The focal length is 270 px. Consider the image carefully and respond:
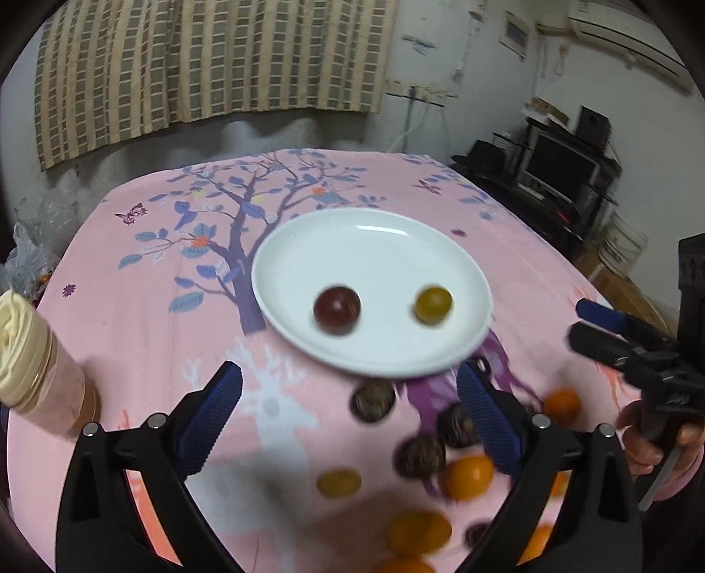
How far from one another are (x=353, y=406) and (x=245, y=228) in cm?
28.4

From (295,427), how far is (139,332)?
0.18m

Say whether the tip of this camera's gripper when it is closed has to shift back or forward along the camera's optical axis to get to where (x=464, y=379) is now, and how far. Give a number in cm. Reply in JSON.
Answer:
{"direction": "back", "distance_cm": 2.9}

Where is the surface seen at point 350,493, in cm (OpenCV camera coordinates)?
(0.2, 14.1, 14.9)

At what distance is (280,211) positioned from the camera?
403 mm

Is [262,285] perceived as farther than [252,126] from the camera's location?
No

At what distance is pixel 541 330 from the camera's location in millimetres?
283

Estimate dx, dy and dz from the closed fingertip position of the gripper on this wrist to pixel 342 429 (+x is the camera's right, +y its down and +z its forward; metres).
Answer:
(-0.005, 0.072, 0.057)

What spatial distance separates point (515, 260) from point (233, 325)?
1.378ft

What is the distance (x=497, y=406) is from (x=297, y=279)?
0.810 ft

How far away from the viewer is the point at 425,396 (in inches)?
8.45

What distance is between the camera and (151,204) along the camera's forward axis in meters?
0.38

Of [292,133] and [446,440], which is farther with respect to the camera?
[292,133]

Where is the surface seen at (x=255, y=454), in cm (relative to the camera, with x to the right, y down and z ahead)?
(-6.7, 11.8, 16.2)

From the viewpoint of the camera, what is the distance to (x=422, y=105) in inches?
41.07

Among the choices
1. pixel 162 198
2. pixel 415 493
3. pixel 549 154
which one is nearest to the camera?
pixel 415 493

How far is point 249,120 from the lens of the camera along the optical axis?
84.1cm

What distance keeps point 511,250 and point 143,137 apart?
1.20 metres

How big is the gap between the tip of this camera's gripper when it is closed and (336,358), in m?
0.07

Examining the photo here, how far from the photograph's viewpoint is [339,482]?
0.14 m

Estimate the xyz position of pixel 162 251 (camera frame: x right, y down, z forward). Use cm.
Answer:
(-25.4, -5.3, 30.4)

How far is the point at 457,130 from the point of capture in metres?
1.18

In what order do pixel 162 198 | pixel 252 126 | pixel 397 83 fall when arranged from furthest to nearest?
pixel 397 83 > pixel 252 126 > pixel 162 198

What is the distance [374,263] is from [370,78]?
0.89 meters

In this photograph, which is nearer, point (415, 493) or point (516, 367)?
point (415, 493)

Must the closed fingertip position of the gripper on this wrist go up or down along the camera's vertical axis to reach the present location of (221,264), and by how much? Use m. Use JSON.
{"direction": "up", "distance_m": 0.066}

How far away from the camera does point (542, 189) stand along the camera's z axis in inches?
47.25
